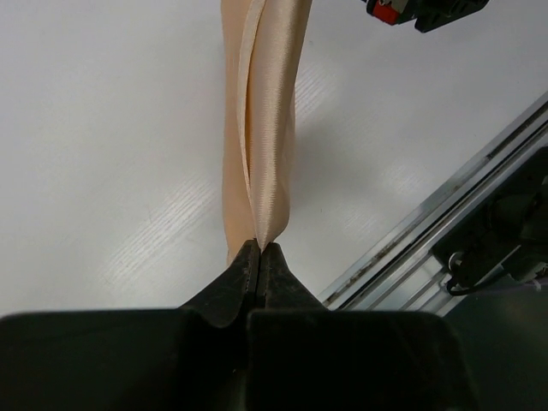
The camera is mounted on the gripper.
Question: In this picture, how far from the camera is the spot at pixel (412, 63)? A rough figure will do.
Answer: 41 centimeters

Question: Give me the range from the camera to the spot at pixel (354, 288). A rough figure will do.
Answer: 42 centimeters

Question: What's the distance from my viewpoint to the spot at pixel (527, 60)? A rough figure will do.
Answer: 41 centimeters

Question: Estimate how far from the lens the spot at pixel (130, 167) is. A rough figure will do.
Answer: 40 centimeters

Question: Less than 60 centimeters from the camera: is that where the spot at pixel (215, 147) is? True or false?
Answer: true

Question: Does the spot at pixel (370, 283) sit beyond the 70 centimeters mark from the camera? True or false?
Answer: false

